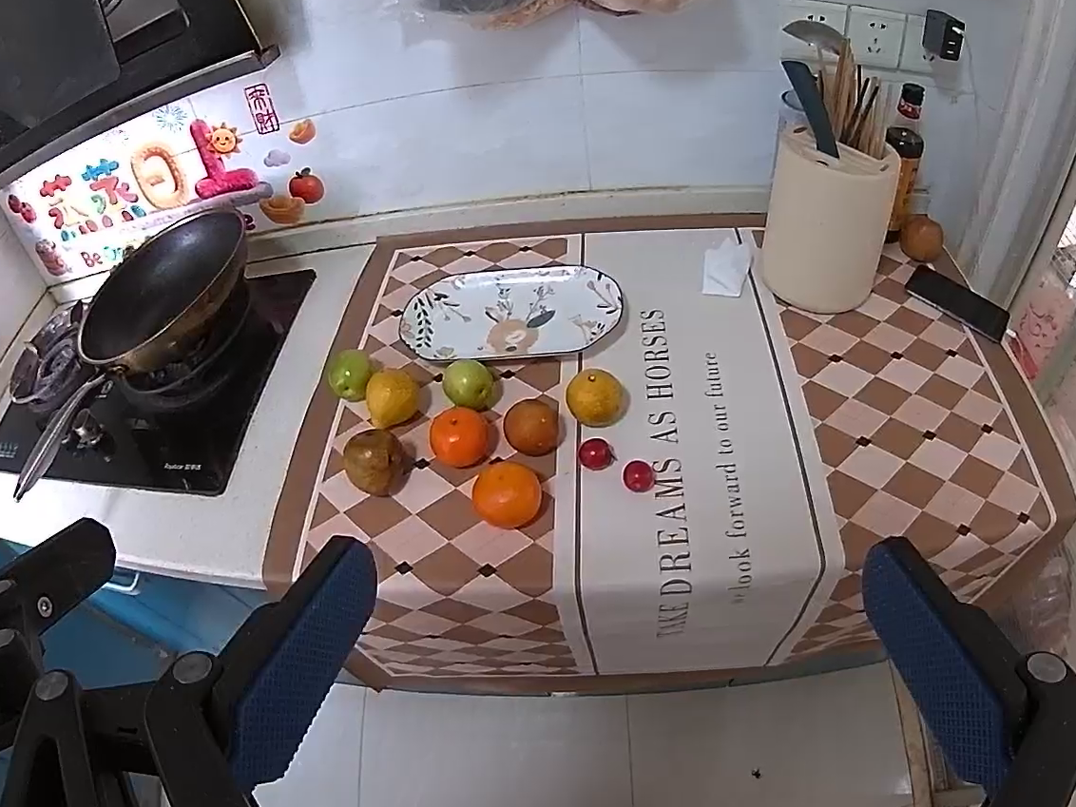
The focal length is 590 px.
Q: I'd like to know which is nearer the camera: the brown fruit near <372, 458> or the patterned oval plate near <525, 313>.
A: the brown fruit
Q: Longest side of the patterned oval plate near <525, 313> — how long?
A: roughly 27.7 centimetres
Q: Give the depth of the black wok near <171, 287> relative to the camera.
A: roughly 69.9 centimetres
